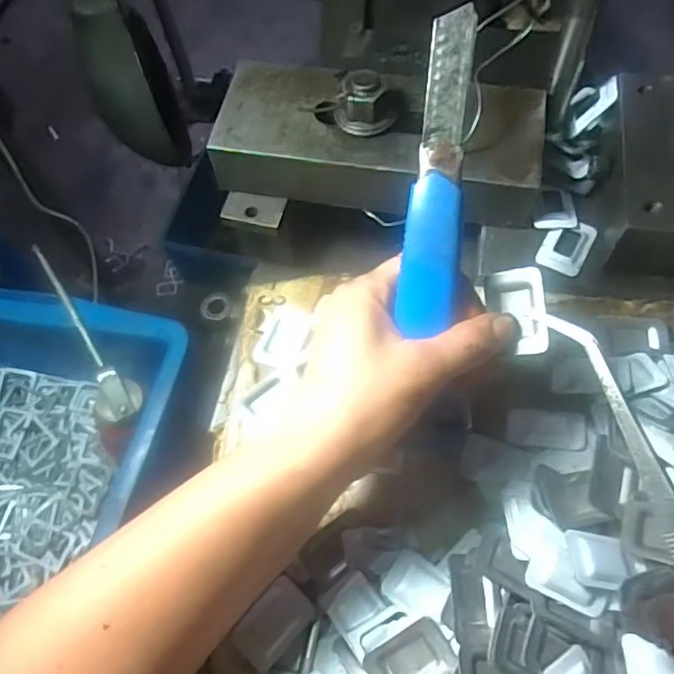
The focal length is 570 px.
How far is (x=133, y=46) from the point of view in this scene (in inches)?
18.50

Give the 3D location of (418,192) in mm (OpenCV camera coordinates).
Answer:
(36, -64, 256)

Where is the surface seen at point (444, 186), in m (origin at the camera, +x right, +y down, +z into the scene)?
(0.047, -0.066, 0.251)

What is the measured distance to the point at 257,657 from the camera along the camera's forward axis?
0.922 feet

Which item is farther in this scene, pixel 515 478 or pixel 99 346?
pixel 99 346

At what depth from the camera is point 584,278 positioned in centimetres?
34.4

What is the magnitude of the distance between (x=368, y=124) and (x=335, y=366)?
0.562ft

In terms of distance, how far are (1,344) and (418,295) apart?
0.54 meters

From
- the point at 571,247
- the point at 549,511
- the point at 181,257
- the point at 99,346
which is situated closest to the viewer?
the point at 549,511

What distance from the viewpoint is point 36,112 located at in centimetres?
175.5

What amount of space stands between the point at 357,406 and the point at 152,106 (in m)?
0.39

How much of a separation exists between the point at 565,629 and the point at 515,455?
85 millimetres

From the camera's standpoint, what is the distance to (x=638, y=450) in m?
0.23

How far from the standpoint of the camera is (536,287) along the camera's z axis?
26.7 cm

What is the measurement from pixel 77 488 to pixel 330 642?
361 millimetres

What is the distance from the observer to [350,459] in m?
0.24

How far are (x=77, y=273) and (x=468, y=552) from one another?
1256mm

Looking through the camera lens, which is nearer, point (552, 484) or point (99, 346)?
point (552, 484)

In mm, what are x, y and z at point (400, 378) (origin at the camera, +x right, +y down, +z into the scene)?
(27, 17, 239)

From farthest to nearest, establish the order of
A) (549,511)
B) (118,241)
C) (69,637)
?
(118,241) > (549,511) > (69,637)

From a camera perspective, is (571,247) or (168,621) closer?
(168,621)

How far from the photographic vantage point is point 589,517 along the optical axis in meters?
0.29

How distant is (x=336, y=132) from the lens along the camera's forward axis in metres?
0.35
